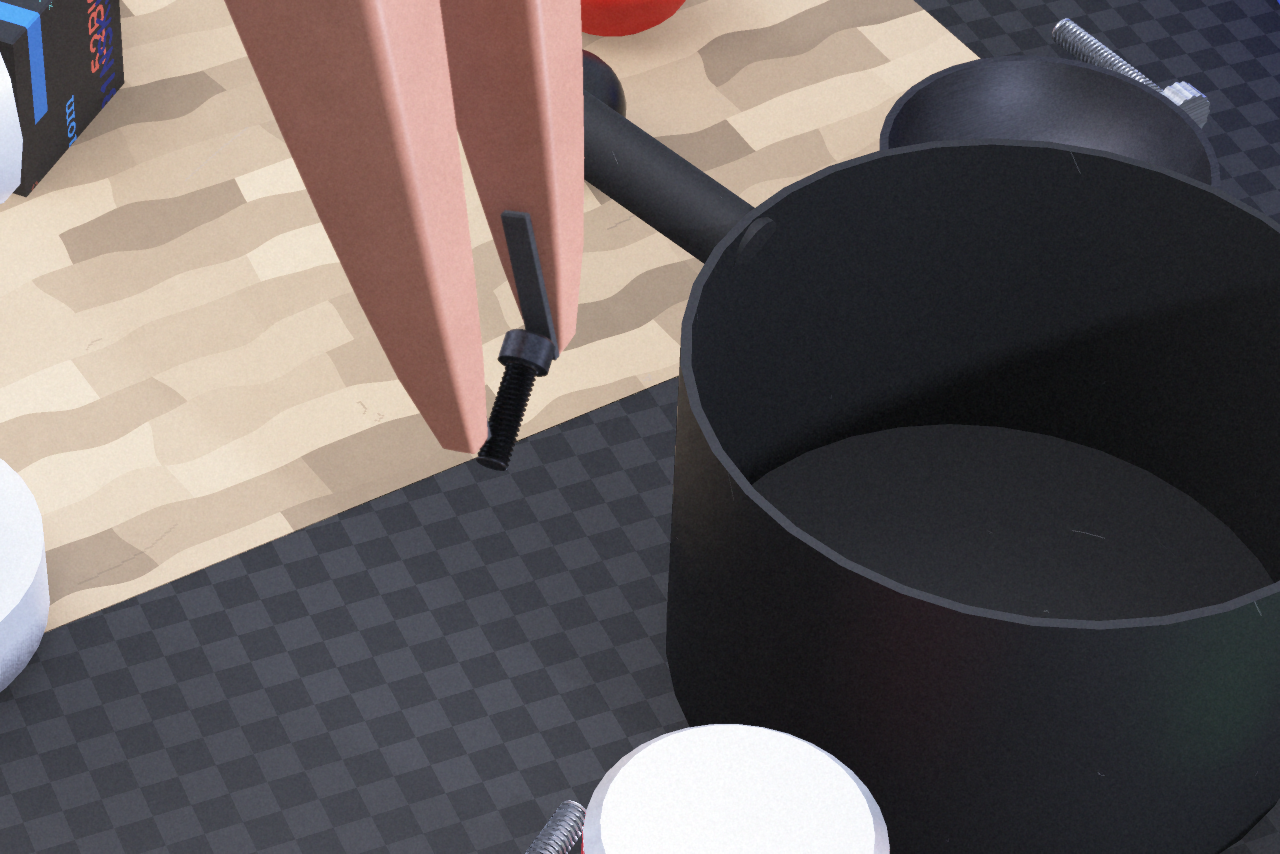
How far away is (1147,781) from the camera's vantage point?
2.973 feet

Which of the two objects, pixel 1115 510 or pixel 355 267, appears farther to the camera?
pixel 1115 510

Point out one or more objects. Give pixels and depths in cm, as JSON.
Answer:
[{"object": "bolt", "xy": [514, 391], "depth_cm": 59.2}]

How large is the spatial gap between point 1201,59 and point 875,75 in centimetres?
12.2

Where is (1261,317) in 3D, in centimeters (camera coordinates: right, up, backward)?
(18.4, 3.2, -99.6)

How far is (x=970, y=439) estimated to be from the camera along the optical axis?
106.8 centimetres

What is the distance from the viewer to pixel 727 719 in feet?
3.109

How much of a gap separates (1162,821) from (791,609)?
122mm

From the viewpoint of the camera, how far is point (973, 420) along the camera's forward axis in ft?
3.515

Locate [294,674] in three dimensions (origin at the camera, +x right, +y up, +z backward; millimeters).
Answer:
(-101, -72, -984)

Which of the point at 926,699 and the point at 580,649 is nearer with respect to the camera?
the point at 926,699

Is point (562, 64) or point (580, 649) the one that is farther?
point (580, 649)

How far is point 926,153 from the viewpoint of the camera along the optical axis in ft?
3.270

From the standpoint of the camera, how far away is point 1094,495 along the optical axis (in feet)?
3.453

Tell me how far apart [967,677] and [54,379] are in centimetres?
34.4

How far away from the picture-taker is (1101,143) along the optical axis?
1.169 m

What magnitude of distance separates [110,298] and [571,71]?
549 millimetres

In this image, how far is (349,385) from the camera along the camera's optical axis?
107.5cm
